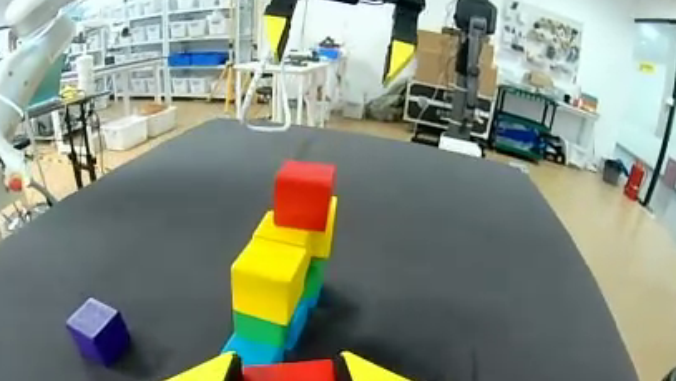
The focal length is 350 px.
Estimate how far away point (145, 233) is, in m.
0.34
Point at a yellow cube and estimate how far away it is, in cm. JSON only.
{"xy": [269, 267], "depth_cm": 16.7}
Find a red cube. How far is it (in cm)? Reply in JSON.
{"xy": [303, 192], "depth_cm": 18.7}
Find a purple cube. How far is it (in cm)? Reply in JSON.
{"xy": [97, 325], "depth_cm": 19.4}
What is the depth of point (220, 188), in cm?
44.1
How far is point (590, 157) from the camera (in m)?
3.27
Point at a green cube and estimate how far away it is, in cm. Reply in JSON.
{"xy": [251, 328], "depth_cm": 19.1}
